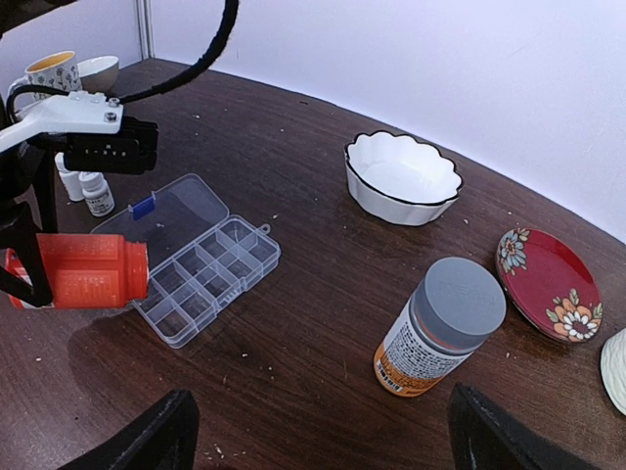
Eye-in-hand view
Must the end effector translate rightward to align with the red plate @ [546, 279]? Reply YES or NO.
YES

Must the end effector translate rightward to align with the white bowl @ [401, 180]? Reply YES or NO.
YES

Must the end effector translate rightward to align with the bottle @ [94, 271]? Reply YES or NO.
NO

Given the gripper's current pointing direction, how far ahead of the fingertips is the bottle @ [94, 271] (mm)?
around 92 mm

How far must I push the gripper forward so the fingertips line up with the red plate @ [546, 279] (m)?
around 0.207 m

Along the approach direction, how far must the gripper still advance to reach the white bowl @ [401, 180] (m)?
around 0.330 m

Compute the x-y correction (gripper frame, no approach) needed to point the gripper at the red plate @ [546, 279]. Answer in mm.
right 260 mm, down 89 mm

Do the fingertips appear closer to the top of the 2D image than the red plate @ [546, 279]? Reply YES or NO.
NO

